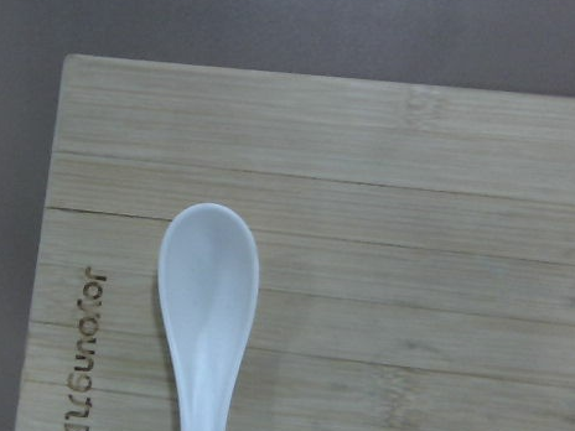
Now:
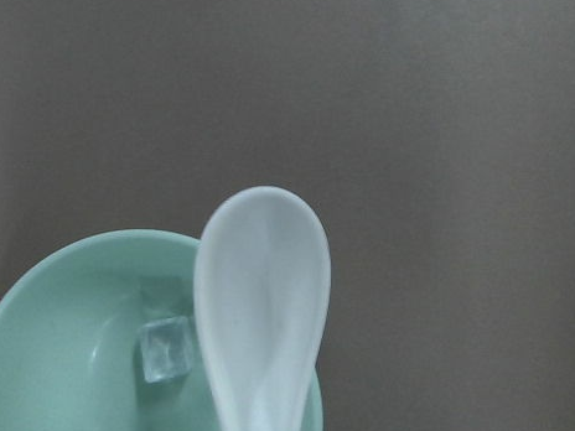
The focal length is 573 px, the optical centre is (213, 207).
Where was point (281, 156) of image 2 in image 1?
out of view
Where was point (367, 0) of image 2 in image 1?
out of view
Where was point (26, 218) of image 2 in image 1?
out of view
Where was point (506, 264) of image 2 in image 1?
out of view
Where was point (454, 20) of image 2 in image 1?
out of view
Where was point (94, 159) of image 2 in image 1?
out of view
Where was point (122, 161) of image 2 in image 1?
out of view
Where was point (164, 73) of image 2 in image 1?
out of view
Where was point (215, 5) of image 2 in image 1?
out of view
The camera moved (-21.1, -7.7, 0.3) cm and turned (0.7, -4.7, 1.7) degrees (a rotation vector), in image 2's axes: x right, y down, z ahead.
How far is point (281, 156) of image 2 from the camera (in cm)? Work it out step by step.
Match in image 1: out of view, so can't triangulate
Estimated depth ≈ 27.0 cm
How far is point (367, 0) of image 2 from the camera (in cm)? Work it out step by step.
Match in image 1: out of view, so can't triangulate
Estimated depth ≈ 27.2 cm
